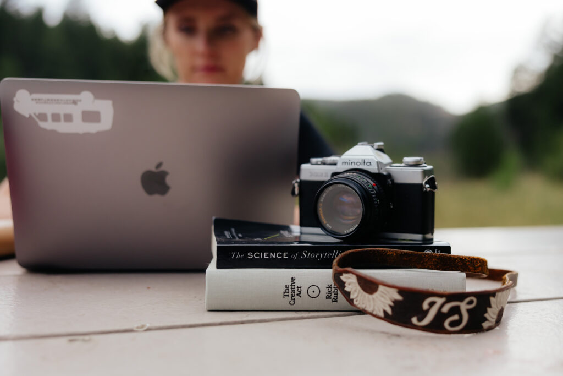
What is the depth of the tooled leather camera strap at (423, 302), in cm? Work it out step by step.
Edge pixels: (331, 269), (516, 285)
Real size: about 19.6 cm
Size in the image = sqrt((516 - 331)^2 + (285 - 269)^2) = 186 px
Focal length: about 440 px
Distance = focal length * real size / size in the image = 440 * 19.6 / 186 = 46.4 cm
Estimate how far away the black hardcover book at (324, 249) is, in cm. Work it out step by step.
Edge pixels: (214, 242), (449, 243)
Real size: about 28.3 cm
Size in the image = sqrt((449 - 214)^2 + (243 - 242)^2) = 235 px
Distance = focal length * real size / size in the image = 440 * 28.3 / 235 = 53.0 cm
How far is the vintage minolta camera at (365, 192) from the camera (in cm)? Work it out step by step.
Edge pixels: (291, 192), (435, 192)
Real size: about 20.1 cm
Size in the image = 435 - 291 = 144 px
Distance = focal length * real size / size in the image = 440 * 20.1 / 144 = 61.4 cm
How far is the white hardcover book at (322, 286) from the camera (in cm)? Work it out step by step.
Edge pixels: (205, 283), (464, 290)
Real size: about 30.9 cm
Size in the image = sqrt((464 - 205)^2 + (290 - 283)^2) = 259 px
Distance = focal length * real size / size in the image = 440 * 30.9 / 259 = 52.5 cm
